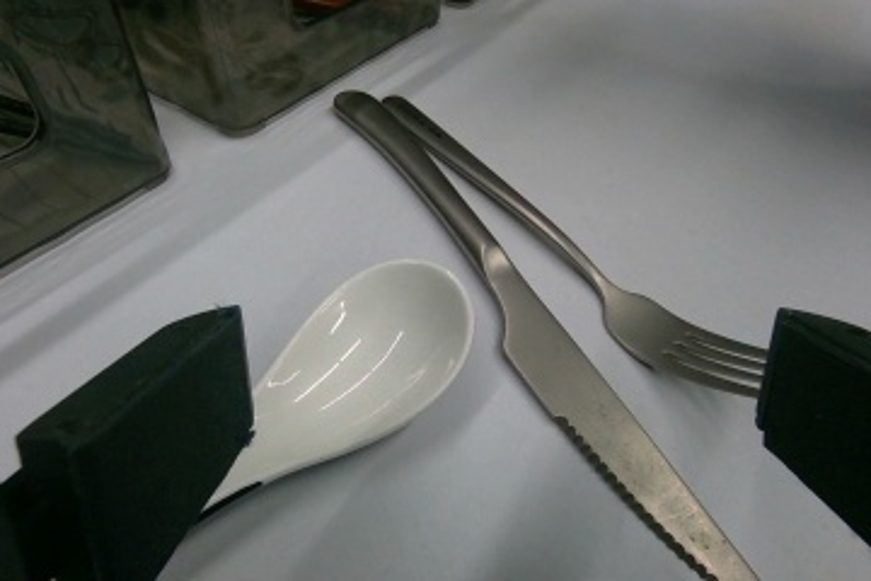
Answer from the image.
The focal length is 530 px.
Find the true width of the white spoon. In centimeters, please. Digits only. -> 3.3
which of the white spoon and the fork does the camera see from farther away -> fork
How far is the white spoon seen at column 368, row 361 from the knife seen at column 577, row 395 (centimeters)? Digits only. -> 5.8
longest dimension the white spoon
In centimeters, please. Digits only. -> 7.6
